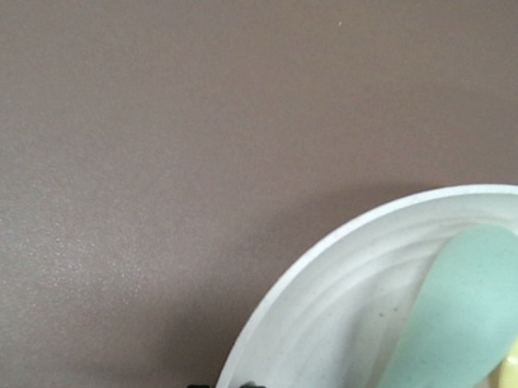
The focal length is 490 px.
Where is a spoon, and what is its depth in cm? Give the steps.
Location: (469, 316)
Edges: (400, 337), (480, 380)
Span in the image = √((480 − 400)² + (380 − 337)²) = 91 px
Real span ≈ 2.9 cm
Distance from the camera = focal length × real span / span in the image = 490 × 2.9 / 91 = 15.6 cm
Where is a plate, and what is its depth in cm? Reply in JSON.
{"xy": [316, 344], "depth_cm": 16.8}
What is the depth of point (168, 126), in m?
0.180
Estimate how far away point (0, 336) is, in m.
0.165
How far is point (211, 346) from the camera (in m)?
0.172
